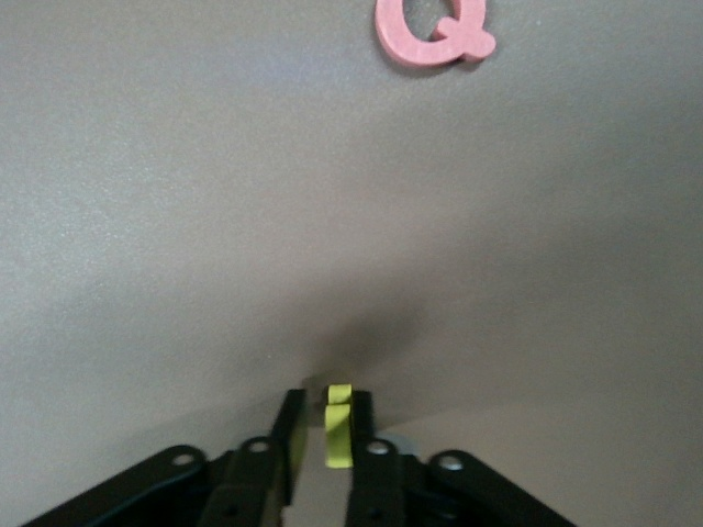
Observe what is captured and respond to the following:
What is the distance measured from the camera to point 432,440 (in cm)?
16.4

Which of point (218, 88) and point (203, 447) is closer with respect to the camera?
point (218, 88)

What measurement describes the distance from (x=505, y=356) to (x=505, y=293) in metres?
0.024

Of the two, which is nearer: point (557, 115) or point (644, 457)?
point (557, 115)

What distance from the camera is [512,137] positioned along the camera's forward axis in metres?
0.139

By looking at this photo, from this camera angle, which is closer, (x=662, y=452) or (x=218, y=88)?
(x=218, y=88)

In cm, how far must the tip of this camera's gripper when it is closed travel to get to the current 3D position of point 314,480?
2.3

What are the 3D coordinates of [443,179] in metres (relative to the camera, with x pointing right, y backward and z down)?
(0.029, -0.142, -0.030)

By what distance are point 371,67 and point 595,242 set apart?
0.317 feet

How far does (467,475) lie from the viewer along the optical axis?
0.105 metres

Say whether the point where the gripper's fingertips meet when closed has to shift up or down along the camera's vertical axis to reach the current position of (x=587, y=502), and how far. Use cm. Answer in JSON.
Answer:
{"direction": "down", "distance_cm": 3.3}

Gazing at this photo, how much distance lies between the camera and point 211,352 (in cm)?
15.5

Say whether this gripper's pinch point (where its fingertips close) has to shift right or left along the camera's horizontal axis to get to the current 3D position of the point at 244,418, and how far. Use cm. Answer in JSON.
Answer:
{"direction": "left", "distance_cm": 3.2}

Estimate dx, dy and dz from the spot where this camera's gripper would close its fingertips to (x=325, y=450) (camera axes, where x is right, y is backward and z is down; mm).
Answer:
(-1, 0, 9)

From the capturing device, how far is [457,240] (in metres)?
0.147

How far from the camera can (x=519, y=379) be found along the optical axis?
0.159 m

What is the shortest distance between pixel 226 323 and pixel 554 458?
13.7cm

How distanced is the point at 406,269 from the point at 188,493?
93 mm

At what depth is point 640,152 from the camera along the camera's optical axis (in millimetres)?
141

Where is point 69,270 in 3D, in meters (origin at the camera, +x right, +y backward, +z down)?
(-0.099, -0.147, 0.001)

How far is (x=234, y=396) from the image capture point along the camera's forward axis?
0.159 m

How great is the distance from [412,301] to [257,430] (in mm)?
78

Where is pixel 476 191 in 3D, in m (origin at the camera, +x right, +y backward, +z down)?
(0.041, -0.143, -0.026)

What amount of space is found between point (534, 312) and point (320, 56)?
114 mm

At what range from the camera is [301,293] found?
150mm
